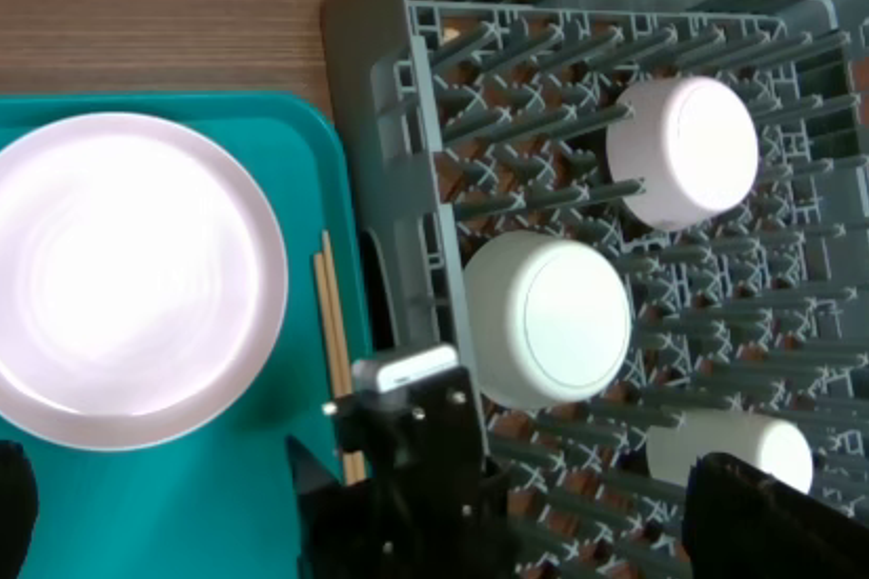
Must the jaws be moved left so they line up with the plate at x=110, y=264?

Yes.

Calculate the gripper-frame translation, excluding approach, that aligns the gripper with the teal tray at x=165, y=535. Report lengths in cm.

left by 11.3 / down by 25.5

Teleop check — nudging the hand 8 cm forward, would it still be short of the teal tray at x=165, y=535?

Yes.

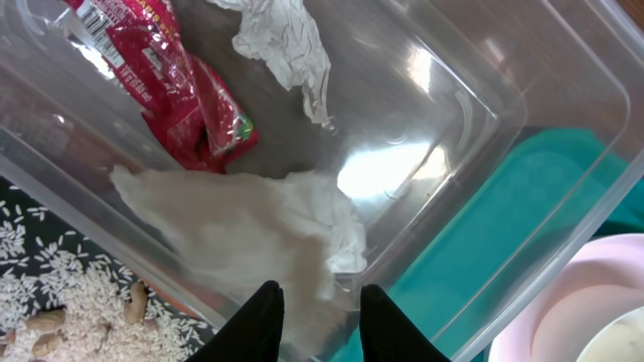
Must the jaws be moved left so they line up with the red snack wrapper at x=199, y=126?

Yes.

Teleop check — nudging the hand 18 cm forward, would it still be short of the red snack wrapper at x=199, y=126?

No.

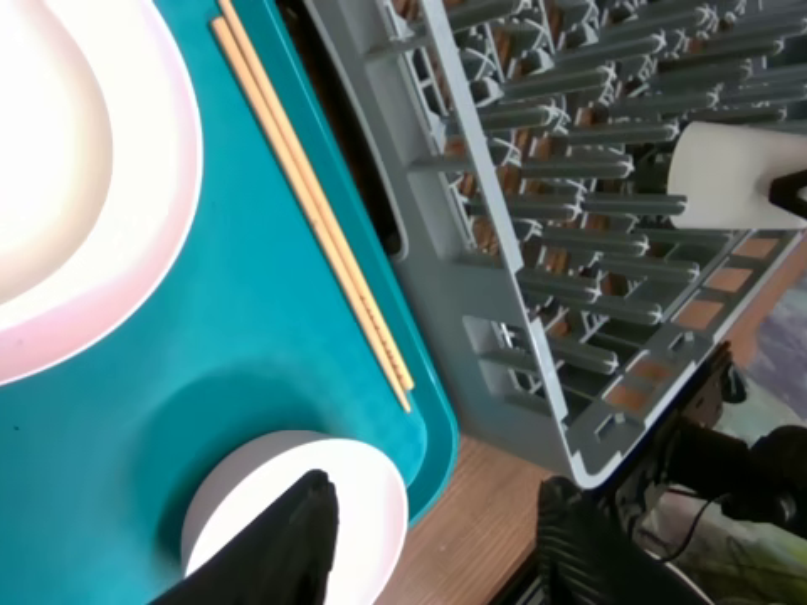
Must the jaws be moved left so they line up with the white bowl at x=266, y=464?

Yes.

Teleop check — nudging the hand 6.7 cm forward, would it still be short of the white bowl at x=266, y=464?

Yes.

